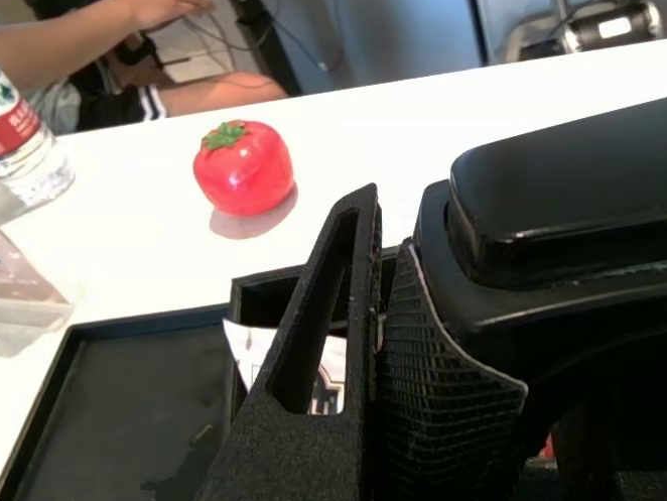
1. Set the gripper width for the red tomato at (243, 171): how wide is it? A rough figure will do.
Approx. 7 cm.
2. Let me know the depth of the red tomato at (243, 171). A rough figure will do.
Approx. 49 cm.
